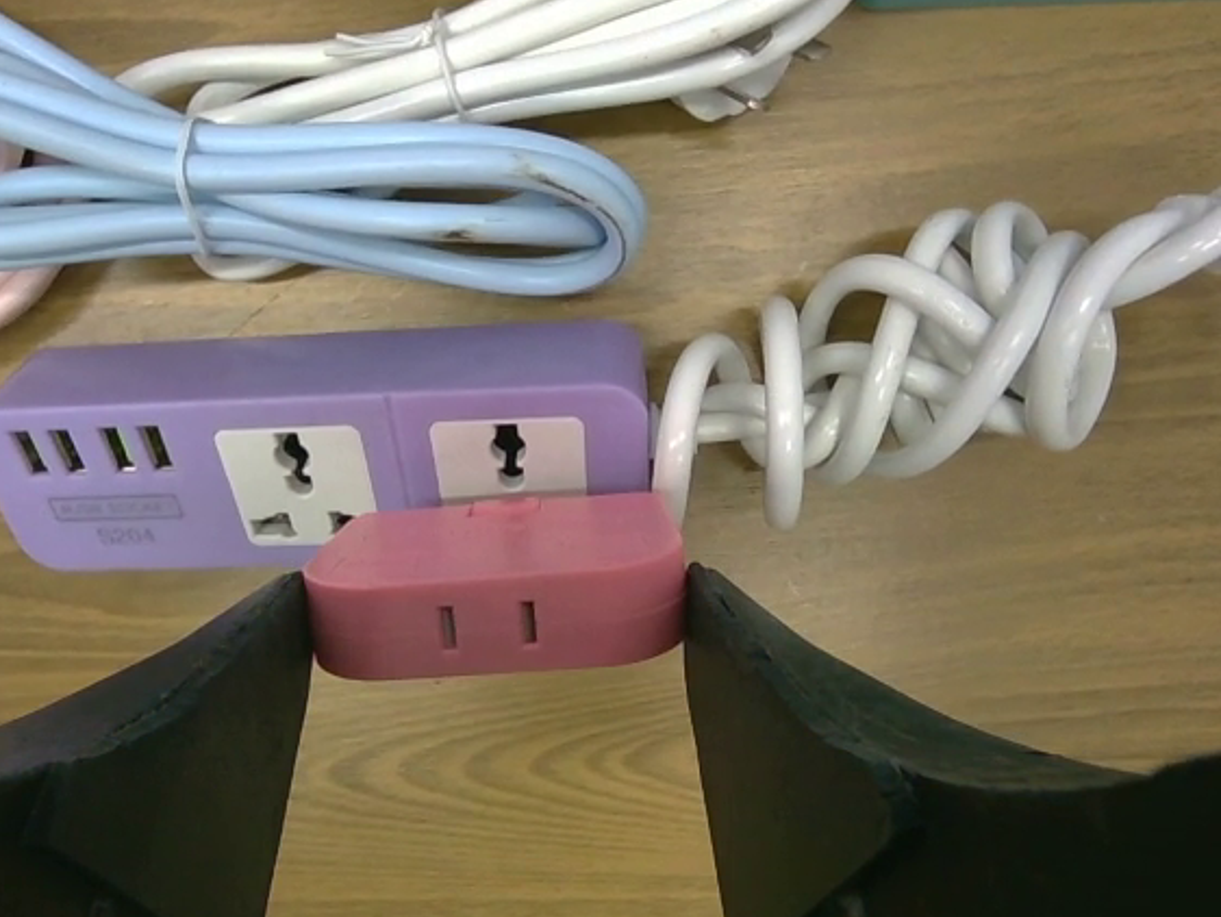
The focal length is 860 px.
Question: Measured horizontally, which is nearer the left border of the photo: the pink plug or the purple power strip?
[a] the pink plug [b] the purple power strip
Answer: b

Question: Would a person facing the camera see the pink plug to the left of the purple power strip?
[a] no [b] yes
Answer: b

